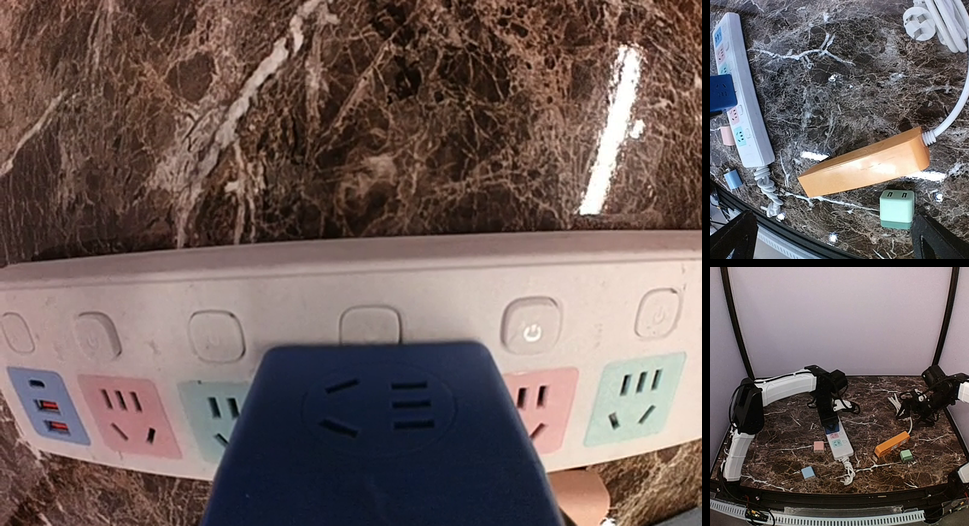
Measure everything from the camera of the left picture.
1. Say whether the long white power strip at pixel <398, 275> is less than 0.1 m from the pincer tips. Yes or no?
yes
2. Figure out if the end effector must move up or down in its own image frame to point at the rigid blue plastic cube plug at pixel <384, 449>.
up
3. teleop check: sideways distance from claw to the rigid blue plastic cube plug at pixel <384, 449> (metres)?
left by 0.001 m
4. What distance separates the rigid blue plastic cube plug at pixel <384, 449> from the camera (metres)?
0.068 m
